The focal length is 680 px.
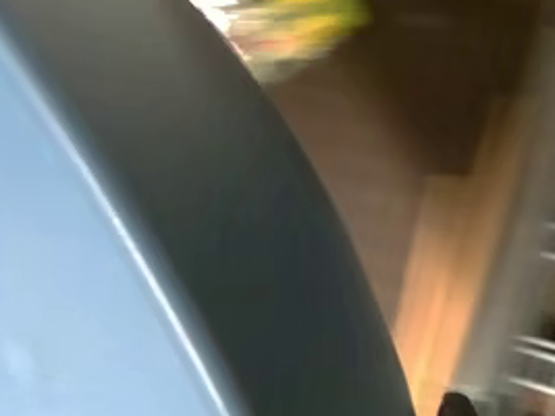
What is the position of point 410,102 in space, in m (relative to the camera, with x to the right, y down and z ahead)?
(0.082, -0.064, 0.403)

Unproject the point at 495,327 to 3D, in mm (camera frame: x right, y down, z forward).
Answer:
(117, 64, 348)

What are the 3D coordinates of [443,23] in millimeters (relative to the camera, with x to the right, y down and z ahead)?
(103, -113, 404)

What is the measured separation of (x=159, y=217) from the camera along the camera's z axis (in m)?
0.057

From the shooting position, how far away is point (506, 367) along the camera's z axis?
34.0 cm

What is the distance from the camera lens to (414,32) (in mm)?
412

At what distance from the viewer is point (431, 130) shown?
15.47 inches

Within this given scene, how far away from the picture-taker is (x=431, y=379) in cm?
36.3

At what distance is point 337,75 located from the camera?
430 mm

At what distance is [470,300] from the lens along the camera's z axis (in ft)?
1.181

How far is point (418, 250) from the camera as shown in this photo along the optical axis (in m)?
0.381

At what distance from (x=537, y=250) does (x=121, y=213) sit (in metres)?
0.325

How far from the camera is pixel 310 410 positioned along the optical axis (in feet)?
0.201
